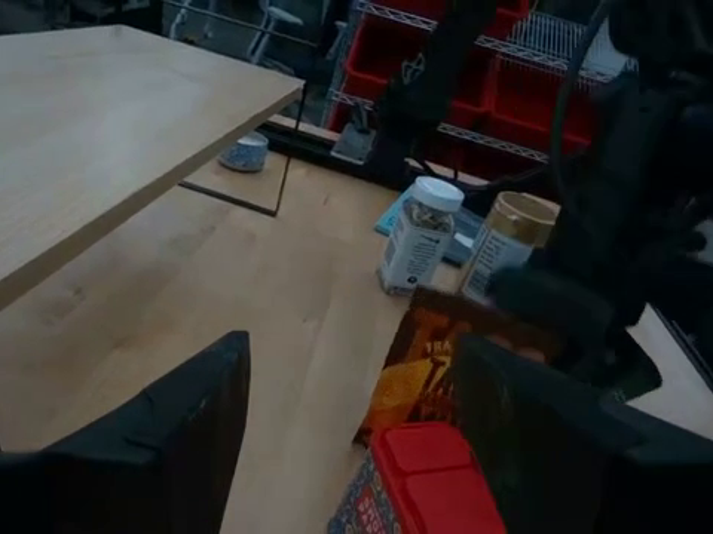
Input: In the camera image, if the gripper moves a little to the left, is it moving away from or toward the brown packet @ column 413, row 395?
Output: away from
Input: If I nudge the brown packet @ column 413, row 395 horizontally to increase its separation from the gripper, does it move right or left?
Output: right
